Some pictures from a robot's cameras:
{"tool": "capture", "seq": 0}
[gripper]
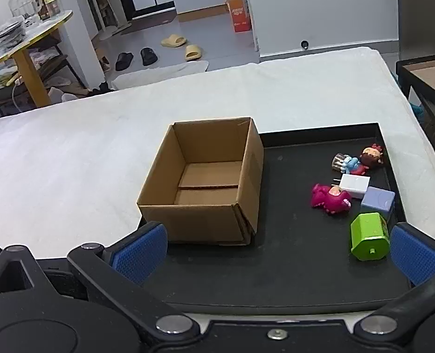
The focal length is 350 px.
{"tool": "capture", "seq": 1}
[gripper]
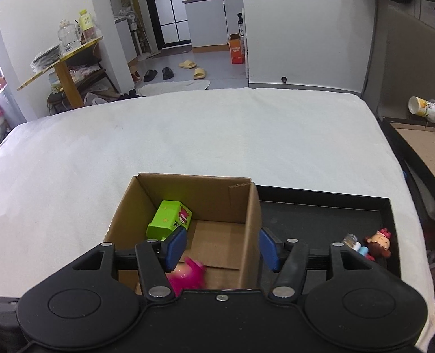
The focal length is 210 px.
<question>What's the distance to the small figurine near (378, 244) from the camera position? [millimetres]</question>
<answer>Depth: 205mm.</answer>
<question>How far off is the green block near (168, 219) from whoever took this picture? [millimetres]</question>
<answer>The camera is 242mm from the green block near (168, 219).</answer>
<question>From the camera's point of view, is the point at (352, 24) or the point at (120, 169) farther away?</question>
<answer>The point at (352, 24) sits farther back.</answer>
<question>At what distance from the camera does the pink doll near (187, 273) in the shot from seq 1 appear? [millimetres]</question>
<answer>215mm from the camera.</answer>
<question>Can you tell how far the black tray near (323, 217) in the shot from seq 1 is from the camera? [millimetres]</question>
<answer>I'd say 273mm.</answer>
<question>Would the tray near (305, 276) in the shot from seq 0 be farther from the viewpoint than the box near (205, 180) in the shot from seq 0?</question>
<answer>no</answer>
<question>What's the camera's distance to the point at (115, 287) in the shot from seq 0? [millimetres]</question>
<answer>The point at (115, 287) in the shot from seq 0 sits about 74mm away.</answer>
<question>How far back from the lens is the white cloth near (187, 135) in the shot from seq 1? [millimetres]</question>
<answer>It's 448mm away.</answer>
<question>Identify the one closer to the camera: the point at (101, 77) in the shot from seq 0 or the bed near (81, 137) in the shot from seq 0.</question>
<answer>The bed near (81, 137) in the shot from seq 0 is nearer.</answer>
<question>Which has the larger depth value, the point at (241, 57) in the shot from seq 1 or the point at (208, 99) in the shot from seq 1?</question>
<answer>The point at (241, 57) in the shot from seq 1, by depth.</answer>
